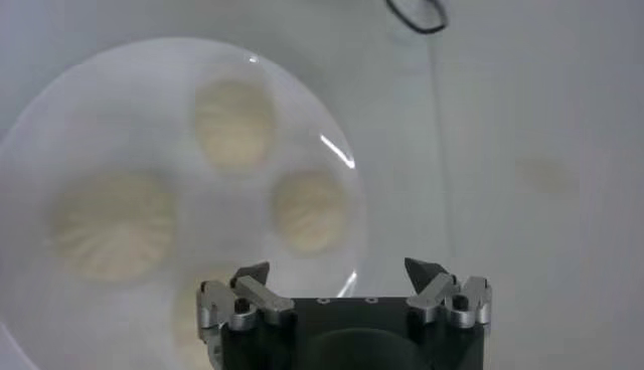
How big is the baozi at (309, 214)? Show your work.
Real size ≈ 8.4 cm
Endpoints: (306, 172), (313, 253)
Size in pixels = √((313 - 306)² + (253 - 172)²) = 81 px
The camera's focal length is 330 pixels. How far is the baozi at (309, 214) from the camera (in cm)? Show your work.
Depth = focal length · real size / size in pixels = 330 · 8.4 / 81 = 34.2 cm
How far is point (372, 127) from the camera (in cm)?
40.5
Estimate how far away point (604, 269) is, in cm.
35.1
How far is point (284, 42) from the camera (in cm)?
35.0
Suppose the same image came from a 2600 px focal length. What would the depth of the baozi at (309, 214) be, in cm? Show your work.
Depth = focal length · real size / size in pixels = 2600 · 8.4 / 81 = 269.6 cm
